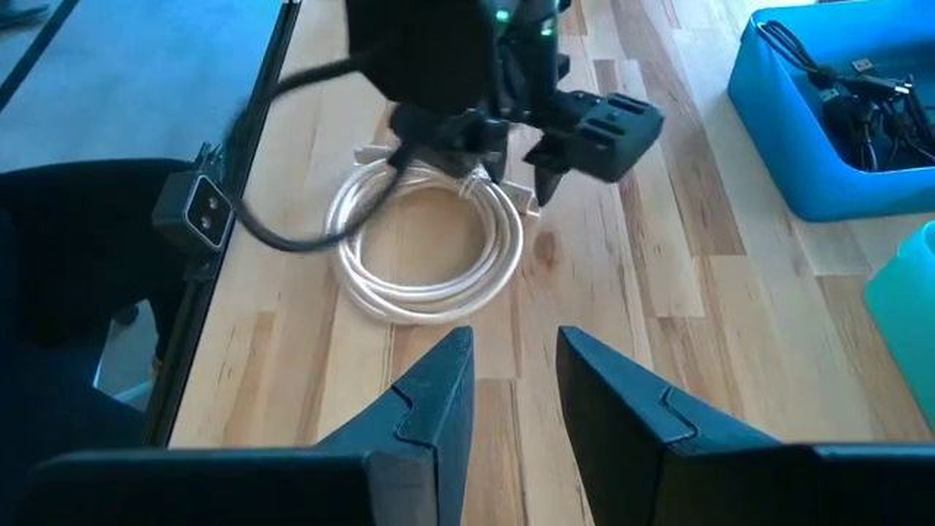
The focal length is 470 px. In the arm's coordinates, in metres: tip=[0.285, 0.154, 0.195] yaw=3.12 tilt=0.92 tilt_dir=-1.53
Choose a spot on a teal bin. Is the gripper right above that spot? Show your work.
Teal bin: pixel (900, 287)
Spot straight below the gripper: (522, 475)
Offset right in the picture ≈ 0.252 m
Offset up in the picture ≈ 0.107 m
Picture right, in the arm's axes = (cos(yaw), sin(yaw)) = (cos(3.12), sin(3.12)) = (-1.000, 0.022)
Picture up, in the arm's axes = (-sin(yaw), cos(yaw)) = (-0.022, -1.000)
Move = offset right × picture right + offset up × picture up = 0.252 × (-1.000, 0.022) + 0.107 × (-0.022, -1.000) = (-0.254, -0.101) m
New position = tip + move = (0.285, 0.154) + (-0.254, -0.101) = (0.031, 0.053) m
Distance to move = √((-0.254)² + (-0.101)²) = 0.273 m
Lined up (within 0.02 m)? 0.273 ≥ 0.02, so no
